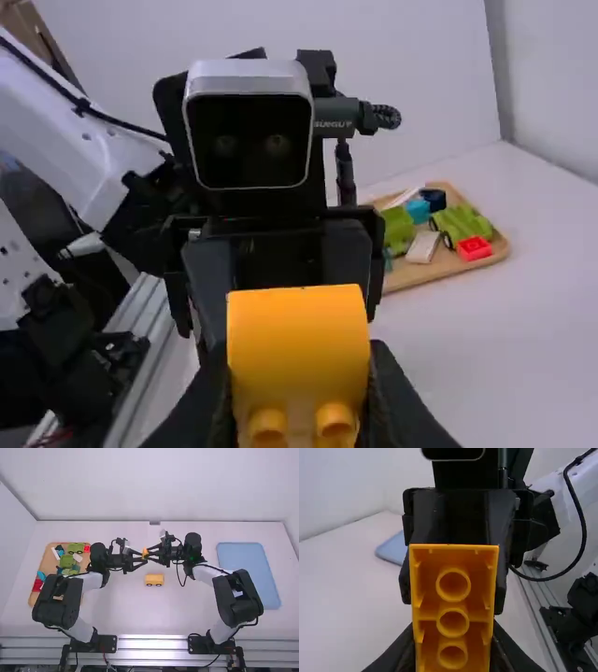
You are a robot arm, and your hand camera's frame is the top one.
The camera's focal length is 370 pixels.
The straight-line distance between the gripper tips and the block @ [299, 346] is 0.017 m.
